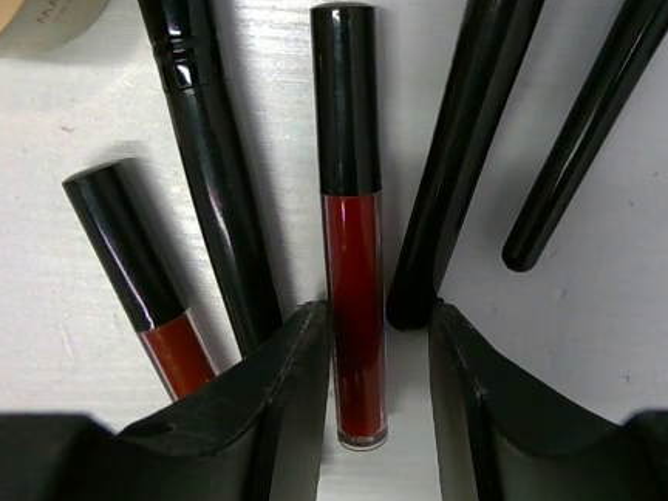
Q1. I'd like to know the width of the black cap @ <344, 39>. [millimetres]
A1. 12

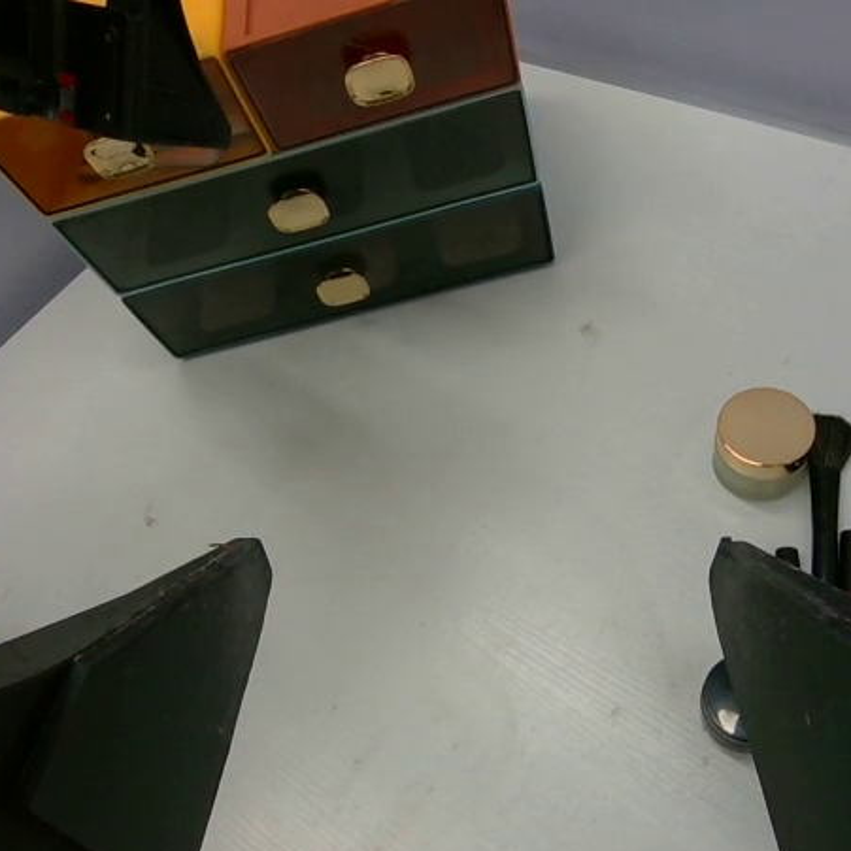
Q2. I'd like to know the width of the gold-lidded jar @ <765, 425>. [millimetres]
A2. 53

